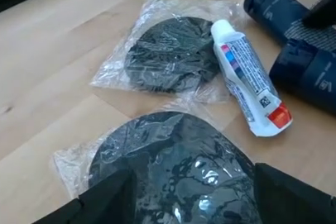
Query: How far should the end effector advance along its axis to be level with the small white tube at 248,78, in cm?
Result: The small white tube at 248,78: 5.6 cm.
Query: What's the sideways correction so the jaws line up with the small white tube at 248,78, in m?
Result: That's 0.035 m to the right.
